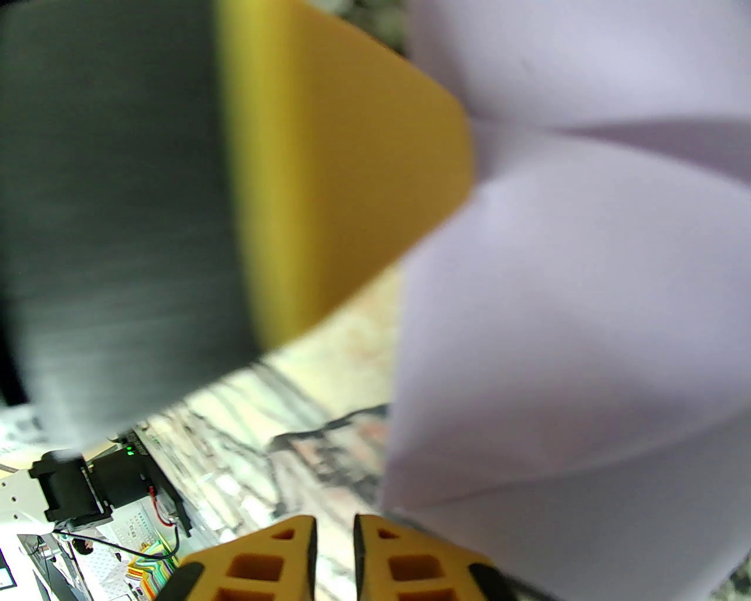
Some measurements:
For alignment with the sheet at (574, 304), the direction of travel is right.
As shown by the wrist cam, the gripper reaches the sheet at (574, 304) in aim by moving up.
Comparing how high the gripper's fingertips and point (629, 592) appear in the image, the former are higher.
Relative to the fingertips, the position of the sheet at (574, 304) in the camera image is higher.
